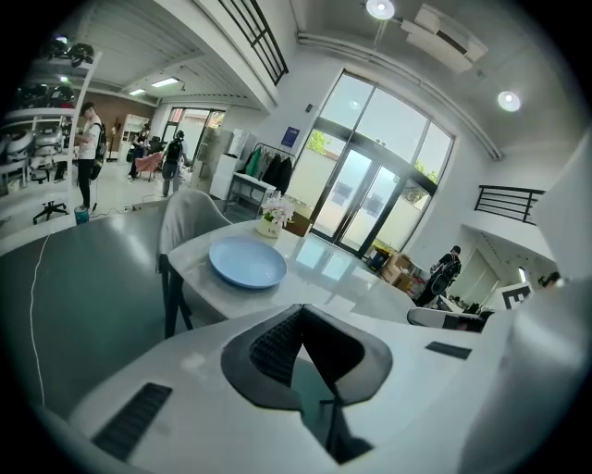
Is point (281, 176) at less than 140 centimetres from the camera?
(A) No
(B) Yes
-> (A)
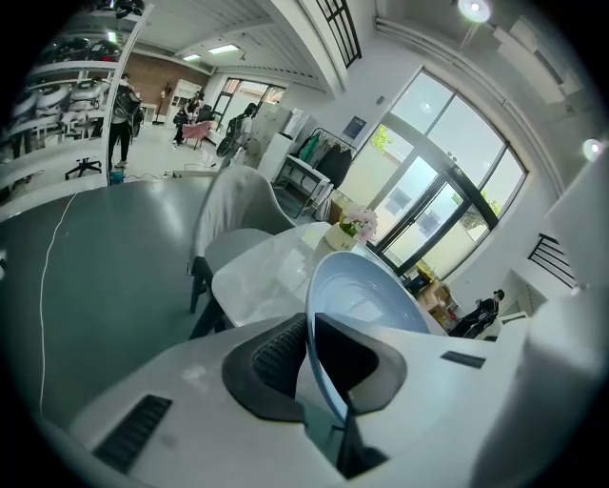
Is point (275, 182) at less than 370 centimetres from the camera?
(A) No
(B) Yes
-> (B)
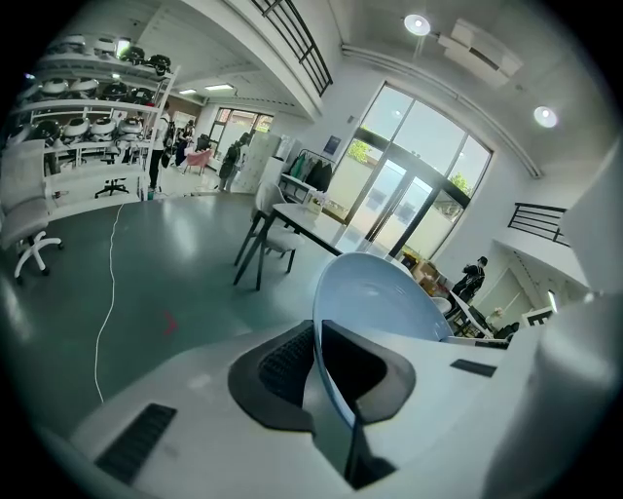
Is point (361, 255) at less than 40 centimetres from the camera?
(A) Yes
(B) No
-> (A)
